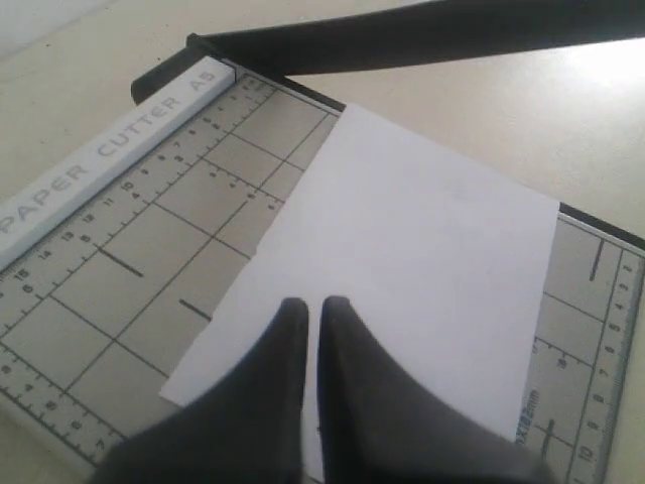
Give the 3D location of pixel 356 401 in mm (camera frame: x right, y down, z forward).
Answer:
(5, 26, 70)

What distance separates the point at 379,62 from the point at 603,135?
168 millimetres

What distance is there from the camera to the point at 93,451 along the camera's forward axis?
0.141 m

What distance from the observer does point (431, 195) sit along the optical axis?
21.5 centimetres

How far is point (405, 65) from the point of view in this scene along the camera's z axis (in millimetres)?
211

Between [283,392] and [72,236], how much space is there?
0.144 m

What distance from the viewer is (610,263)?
199 mm

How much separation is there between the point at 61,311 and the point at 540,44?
7.33 inches

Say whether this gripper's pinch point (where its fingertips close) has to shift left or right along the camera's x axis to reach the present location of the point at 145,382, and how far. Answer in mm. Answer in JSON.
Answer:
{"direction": "left", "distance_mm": 56}

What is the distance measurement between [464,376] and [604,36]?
11.9cm

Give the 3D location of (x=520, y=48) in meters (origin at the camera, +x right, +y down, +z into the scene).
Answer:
(0.071, -0.061, 0.179)

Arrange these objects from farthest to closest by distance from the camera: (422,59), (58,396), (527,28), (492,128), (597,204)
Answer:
(492,128) > (597,204) > (422,59) > (527,28) > (58,396)

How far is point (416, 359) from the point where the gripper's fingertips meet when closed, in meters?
0.059

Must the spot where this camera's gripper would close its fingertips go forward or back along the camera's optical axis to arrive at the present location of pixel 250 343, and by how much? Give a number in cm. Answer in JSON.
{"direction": "forward", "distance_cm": 4.6}

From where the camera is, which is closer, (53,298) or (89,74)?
(53,298)

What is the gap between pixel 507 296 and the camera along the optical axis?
186mm

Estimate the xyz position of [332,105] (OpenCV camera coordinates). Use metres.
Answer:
(0.006, -0.057, 0.246)

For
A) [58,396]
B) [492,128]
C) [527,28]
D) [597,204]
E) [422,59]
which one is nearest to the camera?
[58,396]

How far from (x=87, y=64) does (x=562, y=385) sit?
305 mm

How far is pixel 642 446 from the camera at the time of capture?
7.52 inches

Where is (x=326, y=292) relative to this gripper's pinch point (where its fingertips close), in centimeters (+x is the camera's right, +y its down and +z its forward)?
(0.0, -0.5, 6.1)

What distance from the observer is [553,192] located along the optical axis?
26.9 cm

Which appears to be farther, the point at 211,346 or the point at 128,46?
the point at 128,46

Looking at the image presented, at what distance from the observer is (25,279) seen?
0.173m

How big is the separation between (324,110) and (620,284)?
148 millimetres

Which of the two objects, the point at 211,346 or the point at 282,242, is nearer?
the point at 211,346

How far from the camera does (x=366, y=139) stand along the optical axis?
0.767 feet
